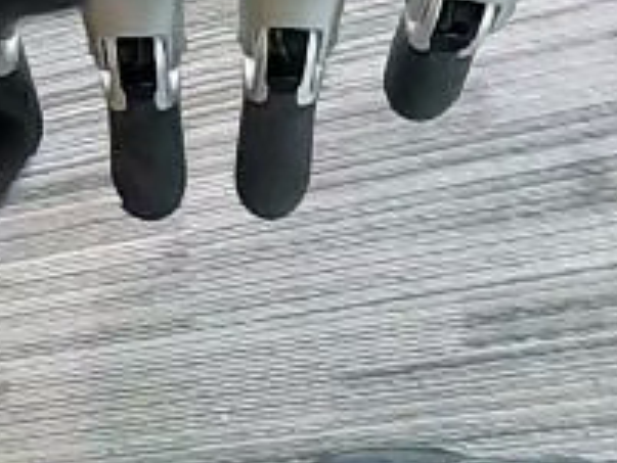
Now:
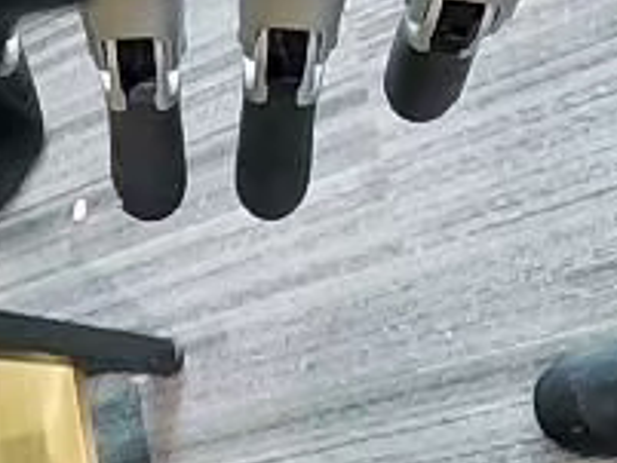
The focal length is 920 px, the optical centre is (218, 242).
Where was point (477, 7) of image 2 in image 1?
on the gripper
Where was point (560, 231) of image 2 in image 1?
[339, 332]
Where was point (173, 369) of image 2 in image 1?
out of view
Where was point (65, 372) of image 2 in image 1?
out of view
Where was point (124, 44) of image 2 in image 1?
on the gripper
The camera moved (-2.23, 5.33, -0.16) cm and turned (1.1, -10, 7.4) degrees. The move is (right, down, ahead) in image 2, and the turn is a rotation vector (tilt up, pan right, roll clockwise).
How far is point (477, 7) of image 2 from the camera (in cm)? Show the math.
In image 1: it moves with the camera, so can't triangulate
Depth: about 13.7 cm
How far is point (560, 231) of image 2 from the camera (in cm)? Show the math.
In image 1: (339, 332)
Lens distortion: small
With the camera's turn undone = (339, 332) rotated by (-1.1, 10, -7.4) degrees = (520, 326)
Parallax in y = 326 - 231 = 95 px
Pixels from centre = 326 - 242 = 84 px
Depth = (focal length * move down - pixels from centre * move ahead) / parallax = (920 * 5.33 - 84 * (-0.16)) / 95 = (4903.6 - (-13.44)) / 95 = 4917.04 / 95 = 51.8 cm
